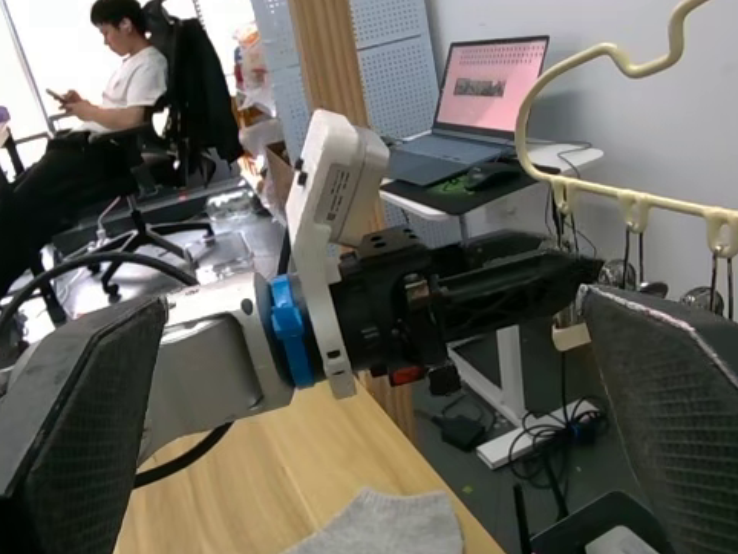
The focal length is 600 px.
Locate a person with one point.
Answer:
[117, 110]

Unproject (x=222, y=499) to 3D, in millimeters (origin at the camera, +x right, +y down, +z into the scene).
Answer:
(-117, 178, 477)

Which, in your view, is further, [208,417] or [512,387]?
[512,387]

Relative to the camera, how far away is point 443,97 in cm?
152.6

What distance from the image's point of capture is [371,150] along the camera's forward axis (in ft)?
0.750

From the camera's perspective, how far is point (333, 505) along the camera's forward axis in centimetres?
45.6

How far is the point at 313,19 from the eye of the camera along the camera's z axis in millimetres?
468

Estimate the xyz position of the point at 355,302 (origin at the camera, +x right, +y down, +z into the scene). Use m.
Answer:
(-0.006, 0.011, 0.257)

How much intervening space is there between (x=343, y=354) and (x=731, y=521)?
19.0cm

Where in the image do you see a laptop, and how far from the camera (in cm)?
[476,94], 141.4 cm

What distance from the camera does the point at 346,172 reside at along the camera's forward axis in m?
0.226

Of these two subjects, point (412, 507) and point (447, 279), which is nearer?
point (447, 279)

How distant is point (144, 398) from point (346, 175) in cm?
14.8

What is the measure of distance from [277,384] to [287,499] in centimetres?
24.3

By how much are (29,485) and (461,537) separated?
397 mm

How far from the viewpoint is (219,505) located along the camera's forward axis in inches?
18.59

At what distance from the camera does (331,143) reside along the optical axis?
0.719 feet

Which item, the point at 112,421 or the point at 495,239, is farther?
the point at 495,239

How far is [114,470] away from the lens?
0.080 metres
